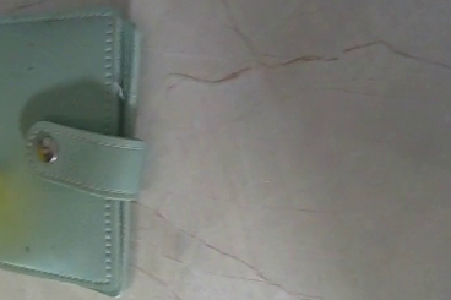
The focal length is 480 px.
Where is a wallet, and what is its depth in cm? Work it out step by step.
Location: (39, 80)
Edges: (55, 13), (59, 279)
Apparent size = √((59 − 55)² + (279 − 13)²) = 266 px
True size ≈ 10.3 cm
Depth = focal length × true size / apparent size = 480 × 10.3 / 266 = 18.6 cm
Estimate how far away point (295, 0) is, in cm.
15.1
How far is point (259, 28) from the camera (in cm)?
15.7
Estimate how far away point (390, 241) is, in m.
0.15
